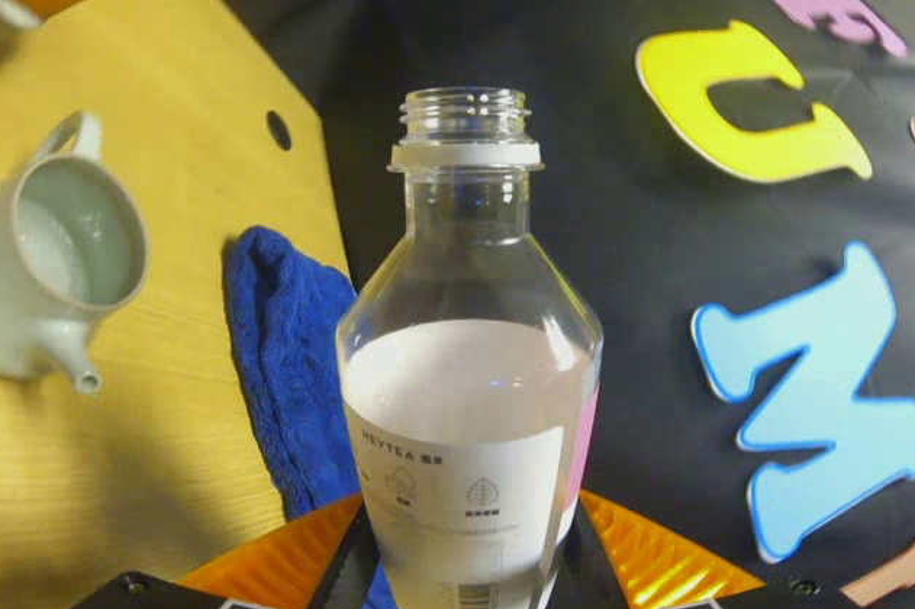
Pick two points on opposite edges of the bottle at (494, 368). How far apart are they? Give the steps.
Physical size: about 5.2 cm
Edge pixels: (336, 352), (597, 379)
Size in pixels = sqrt((597 - 336)^2 + (379 - 352)^2) = 262 px
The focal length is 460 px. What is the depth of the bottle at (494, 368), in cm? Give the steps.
Distance = focal length * physical size / size in pixels = 460 * 5.2 / 262 = 9.1 cm
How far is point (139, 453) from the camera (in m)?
0.186
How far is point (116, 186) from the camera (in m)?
0.163
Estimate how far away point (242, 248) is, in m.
0.358
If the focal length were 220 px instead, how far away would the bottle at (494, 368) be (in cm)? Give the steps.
Distance = focal length * physical size / size in pixels = 220 * 5.2 / 262 = 4.4 cm
